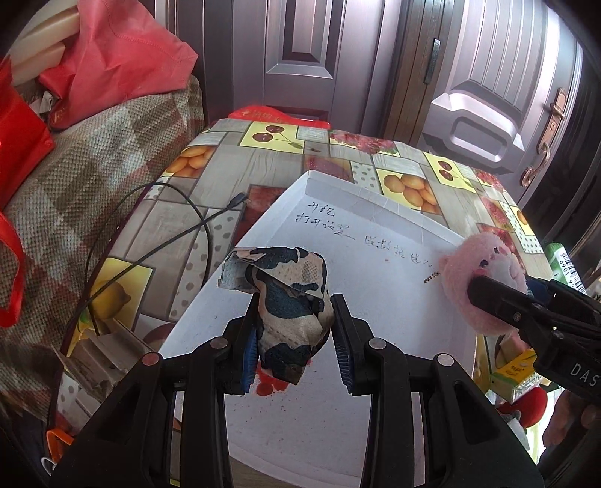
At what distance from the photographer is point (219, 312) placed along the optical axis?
0.203 meters

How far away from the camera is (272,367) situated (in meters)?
0.088

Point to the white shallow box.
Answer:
(376, 233)

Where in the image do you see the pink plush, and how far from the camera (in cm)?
(461,280), 11.5 cm

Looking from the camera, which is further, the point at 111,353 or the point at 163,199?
the point at 163,199

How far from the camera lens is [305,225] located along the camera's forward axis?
286 millimetres

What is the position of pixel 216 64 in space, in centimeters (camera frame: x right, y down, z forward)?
(-23.1, -51.8, 47.9)

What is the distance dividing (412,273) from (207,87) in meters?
0.649

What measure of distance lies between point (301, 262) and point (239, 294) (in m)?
0.139

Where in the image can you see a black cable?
(181,235)

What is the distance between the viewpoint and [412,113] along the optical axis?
0.509 meters

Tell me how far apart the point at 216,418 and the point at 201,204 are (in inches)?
11.60

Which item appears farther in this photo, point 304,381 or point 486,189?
point 486,189

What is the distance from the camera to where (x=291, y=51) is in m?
0.522

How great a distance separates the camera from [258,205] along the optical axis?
30.8 cm

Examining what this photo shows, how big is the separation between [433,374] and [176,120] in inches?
21.14

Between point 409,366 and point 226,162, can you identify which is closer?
point 409,366

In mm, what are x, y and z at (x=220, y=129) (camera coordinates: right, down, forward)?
(-162, -246, 427)

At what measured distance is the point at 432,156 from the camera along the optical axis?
1.570ft

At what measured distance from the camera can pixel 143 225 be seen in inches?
10.22
